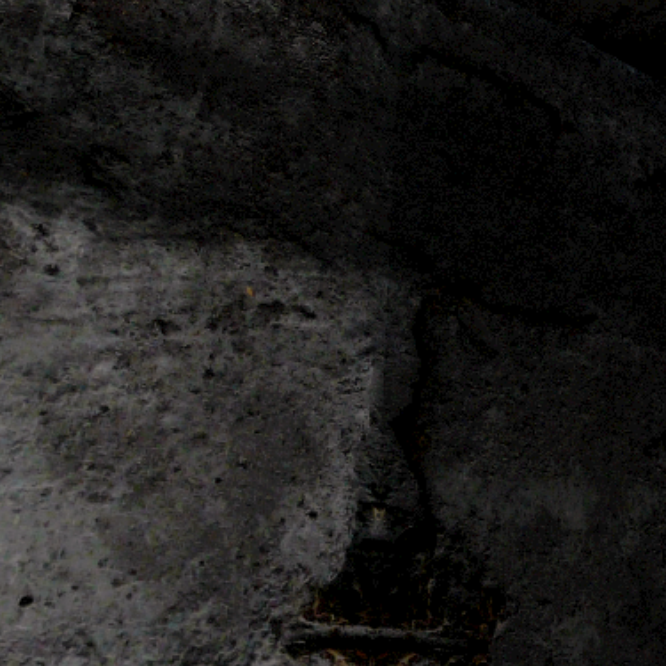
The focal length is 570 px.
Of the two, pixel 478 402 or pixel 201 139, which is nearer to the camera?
pixel 201 139

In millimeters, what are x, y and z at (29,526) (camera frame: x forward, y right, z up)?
(1408, -804, -511)

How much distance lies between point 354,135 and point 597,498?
178 centimetres

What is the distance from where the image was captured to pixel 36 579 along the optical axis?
1387mm

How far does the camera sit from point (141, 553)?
1.53 m

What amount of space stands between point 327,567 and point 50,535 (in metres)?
0.84

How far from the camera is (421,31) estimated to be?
274 cm

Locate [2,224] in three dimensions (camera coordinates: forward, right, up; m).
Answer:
(1.57, -0.98, 0.32)

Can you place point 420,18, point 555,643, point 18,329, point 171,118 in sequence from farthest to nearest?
point 420,18
point 555,643
point 171,118
point 18,329

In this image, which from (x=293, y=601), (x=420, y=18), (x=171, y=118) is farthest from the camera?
(x=420, y=18)

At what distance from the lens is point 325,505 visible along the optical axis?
1.85m

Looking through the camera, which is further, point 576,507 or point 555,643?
point 576,507

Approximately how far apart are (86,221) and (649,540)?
8.34 feet

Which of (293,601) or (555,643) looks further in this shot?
(555,643)

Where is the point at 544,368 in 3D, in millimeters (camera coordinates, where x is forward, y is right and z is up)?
(2522, 866, -148)

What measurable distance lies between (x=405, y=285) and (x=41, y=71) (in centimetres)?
149

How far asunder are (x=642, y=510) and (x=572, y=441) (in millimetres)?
440

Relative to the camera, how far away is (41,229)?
1.62 meters

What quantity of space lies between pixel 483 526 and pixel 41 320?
167cm

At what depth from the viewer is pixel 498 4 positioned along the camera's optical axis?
10.1ft

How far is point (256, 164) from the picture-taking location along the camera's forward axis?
207 centimetres

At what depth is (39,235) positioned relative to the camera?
161cm

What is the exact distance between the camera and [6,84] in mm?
1680
